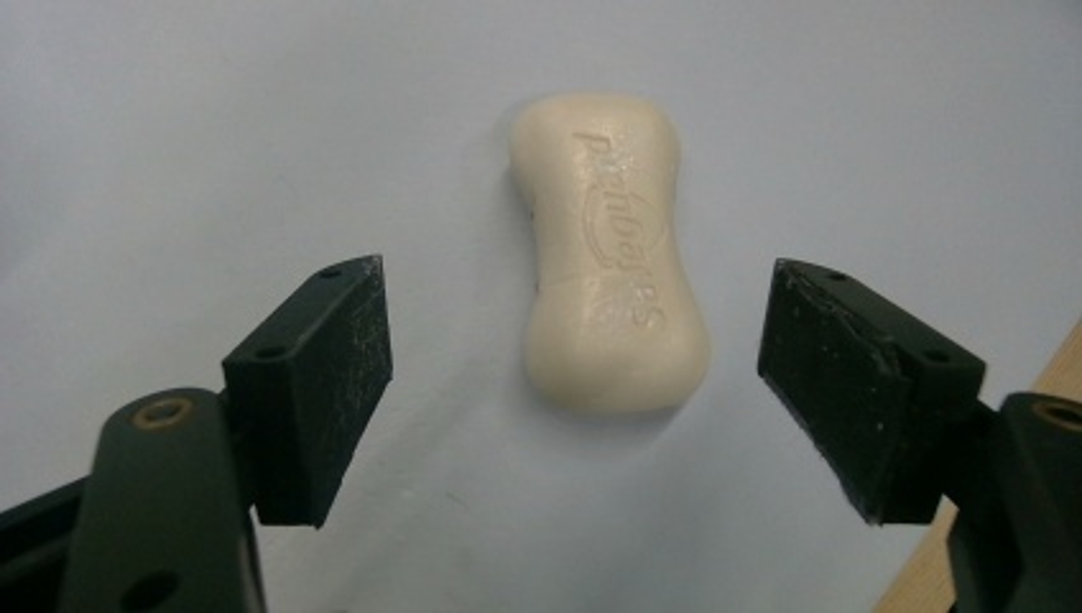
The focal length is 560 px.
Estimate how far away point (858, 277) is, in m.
0.188
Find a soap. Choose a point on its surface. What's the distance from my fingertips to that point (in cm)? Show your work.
Where the fingertips would meet: pixel (565, 282), depth ≈ 10.8 cm
Soap: pixel (611, 256), depth ≈ 14.5 cm
Forward = object depth - fingertip depth = 14.5 - 10.8 = 3.7 cm
Right of the fingertips ≈ 1.4 cm
Down from the fingertips ≈ -0.8 cm
Distance = √(forward² + right² + down²) = √(3.7² + 1.4² + (-0.8)²) = 4.0 cm
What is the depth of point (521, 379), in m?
0.166
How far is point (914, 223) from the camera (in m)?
0.196
